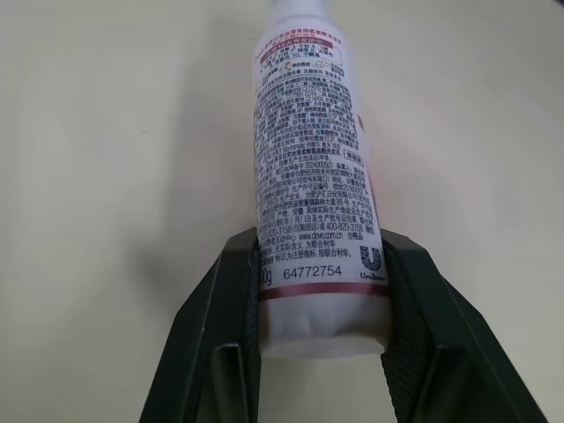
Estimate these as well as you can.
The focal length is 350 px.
Seen from the camera, the surface at <349, 336> lies at a depth of 0.068 m.
Seen from the camera, the white tube at <311, 184> lies at a depth of 0.079 m.
Seen from the camera, the surface at <343, 257> lies at a depth of 0.072 m.
